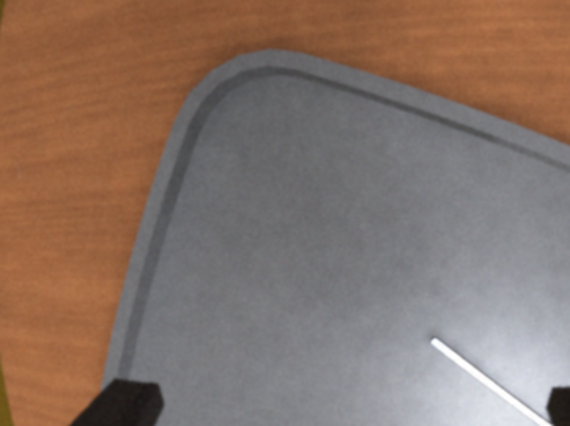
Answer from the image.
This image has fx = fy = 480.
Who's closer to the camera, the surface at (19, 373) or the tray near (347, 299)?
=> the tray near (347, 299)
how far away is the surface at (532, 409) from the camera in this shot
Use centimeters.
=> 15.9 cm
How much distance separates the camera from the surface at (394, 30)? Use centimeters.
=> 17.8 cm
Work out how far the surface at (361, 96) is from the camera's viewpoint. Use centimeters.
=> 17.8 cm
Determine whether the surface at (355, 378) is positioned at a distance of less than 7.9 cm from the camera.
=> no
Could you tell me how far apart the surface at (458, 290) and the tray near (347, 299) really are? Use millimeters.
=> 43 mm
